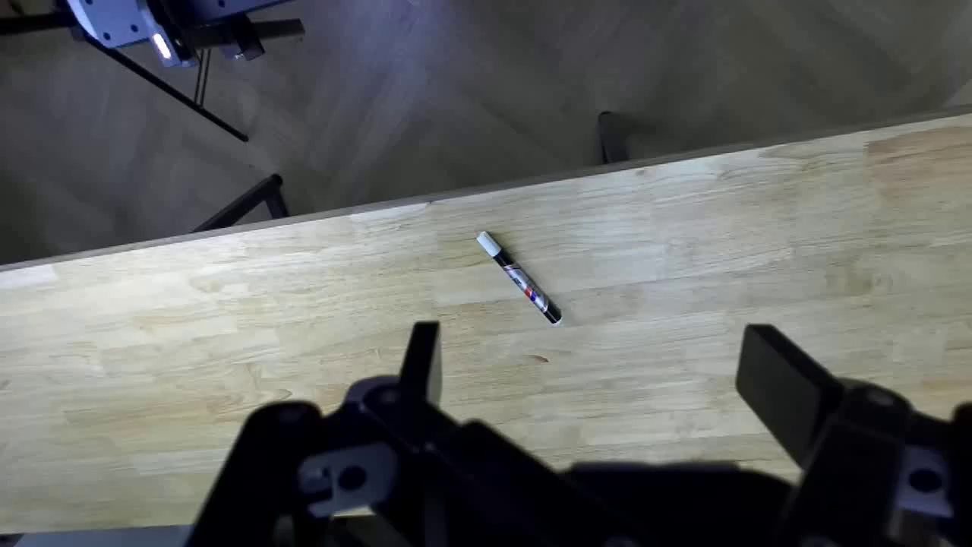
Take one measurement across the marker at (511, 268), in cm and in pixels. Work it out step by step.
True span ~ 14.3 cm
Endpoints: (479, 234), (560, 321)
Apparent span = sqrt((560 - 479)**2 + (321 - 234)**2) = 119 px
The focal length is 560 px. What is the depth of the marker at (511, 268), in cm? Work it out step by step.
Depth = focal length * true span / apparent span = 560 * 14.3 / 119 = 67.3 cm
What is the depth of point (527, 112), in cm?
126.8
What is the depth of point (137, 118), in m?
1.394
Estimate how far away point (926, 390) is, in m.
0.686
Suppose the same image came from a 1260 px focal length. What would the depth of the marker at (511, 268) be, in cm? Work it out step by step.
Depth = focal length * true span / apparent span = 1260 * 14.3 / 119 = 151.4 cm
